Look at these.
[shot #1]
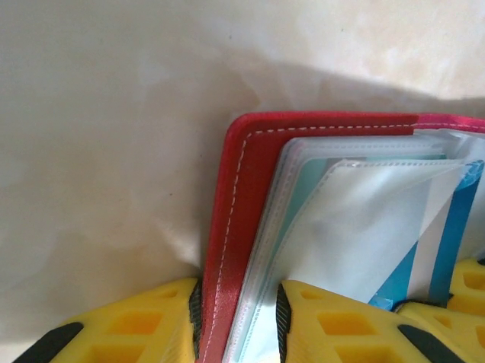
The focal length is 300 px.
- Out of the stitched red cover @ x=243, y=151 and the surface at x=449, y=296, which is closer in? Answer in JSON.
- {"answer": "stitched red cover @ x=243, y=151"}
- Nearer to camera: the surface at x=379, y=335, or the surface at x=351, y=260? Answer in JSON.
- {"answer": "surface at x=379, y=335"}
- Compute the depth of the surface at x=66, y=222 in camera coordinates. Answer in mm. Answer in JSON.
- {"answer_mm": 64}
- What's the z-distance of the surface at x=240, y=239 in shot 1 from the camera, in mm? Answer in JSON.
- {"answer_mm": 78}
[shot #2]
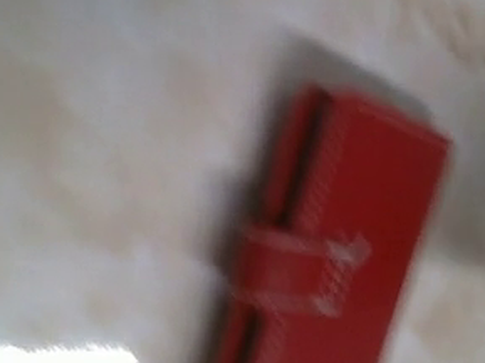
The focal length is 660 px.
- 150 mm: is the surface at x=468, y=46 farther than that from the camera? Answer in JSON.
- {"answer": true}
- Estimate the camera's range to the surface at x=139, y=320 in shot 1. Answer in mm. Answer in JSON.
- {"answer_mm": 70}
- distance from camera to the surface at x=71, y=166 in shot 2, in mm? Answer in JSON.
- {"answer_mm": 154}
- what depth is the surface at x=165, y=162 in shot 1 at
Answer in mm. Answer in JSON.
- {"answer_mm": 66}
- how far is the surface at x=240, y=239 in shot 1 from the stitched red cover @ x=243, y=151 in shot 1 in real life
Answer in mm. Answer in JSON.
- {"answer_mm": 25}
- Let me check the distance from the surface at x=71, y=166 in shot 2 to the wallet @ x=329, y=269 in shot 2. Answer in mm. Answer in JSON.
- {"answer_mm": 79}
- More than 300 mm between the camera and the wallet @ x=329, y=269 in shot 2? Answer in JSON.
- {"answer": false}
